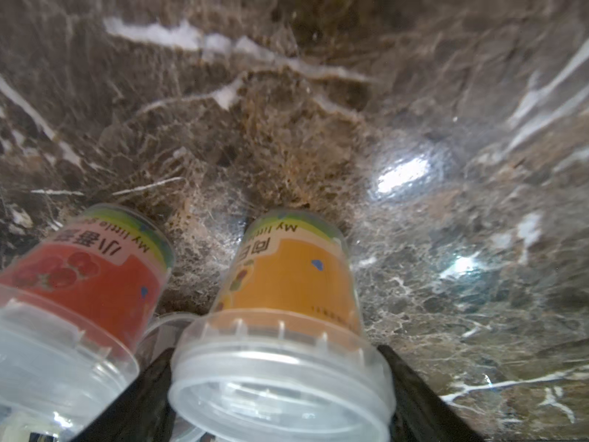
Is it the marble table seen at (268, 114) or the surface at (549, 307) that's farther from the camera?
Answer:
surface at (549, 307)
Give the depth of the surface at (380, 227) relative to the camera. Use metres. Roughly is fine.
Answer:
0.11
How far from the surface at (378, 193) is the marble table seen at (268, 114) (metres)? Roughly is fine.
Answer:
0.05
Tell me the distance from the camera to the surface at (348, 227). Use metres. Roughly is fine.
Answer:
0.11
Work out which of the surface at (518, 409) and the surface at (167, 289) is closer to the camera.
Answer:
surface at (167, 289)
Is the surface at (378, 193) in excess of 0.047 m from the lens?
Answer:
Yes.
